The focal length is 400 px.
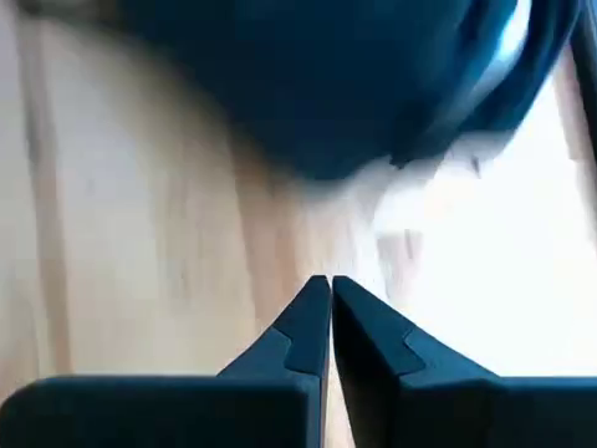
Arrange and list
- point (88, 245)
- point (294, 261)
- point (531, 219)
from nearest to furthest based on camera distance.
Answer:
point (88, 245) → point (294, 261) → point (531, 219)

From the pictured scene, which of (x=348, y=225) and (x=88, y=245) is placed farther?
(x=348, y=225)

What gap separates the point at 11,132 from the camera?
0.16 meters

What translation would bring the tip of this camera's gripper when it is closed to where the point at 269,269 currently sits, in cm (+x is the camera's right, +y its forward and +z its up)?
(-2.5, 10.2, -0.5)

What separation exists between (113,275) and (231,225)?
0.195ft

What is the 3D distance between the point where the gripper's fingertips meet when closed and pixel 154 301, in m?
0.10

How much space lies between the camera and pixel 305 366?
6.0 centimetres

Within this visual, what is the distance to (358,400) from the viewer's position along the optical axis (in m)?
0.08

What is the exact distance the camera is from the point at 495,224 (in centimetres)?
32.2

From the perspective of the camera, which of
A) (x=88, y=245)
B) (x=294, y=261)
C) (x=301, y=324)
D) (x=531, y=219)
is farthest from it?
(x=531, y=219)

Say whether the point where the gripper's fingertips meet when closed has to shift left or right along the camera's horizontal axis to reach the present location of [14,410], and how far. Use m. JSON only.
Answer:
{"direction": "left", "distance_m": 0.034}

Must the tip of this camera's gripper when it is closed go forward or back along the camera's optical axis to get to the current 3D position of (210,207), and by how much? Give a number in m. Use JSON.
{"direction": "forward", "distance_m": 0.089}

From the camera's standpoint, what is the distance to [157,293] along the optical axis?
180mm

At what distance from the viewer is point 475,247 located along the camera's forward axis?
30.5 centimetres

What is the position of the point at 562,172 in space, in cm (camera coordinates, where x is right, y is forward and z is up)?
(25.5, 38.9, 5.0)

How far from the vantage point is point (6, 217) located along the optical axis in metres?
0.15

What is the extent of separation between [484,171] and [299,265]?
7.55 inches

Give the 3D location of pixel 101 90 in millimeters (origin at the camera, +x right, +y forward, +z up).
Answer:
(-88, 179, 60)

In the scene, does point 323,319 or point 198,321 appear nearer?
point 323,319

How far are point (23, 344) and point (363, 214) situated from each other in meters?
0.18

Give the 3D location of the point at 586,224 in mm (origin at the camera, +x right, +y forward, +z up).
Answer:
(286, 400, -1)

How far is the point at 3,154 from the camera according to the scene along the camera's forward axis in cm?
15.7

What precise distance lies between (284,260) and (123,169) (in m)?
0.09

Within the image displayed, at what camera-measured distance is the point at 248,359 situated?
0.06m

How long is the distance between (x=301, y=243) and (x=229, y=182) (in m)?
0.05

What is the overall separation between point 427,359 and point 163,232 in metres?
0.15

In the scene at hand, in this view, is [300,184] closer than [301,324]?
No
